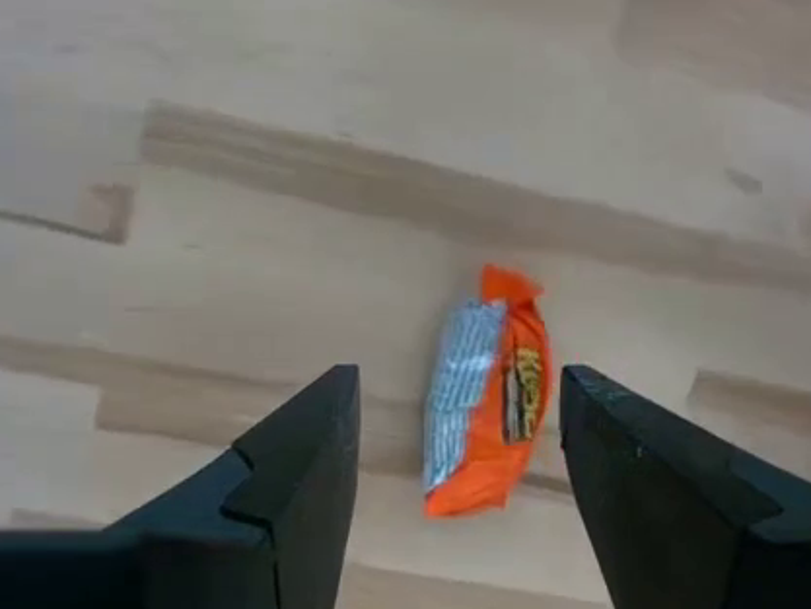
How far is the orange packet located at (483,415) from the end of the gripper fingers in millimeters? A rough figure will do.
80
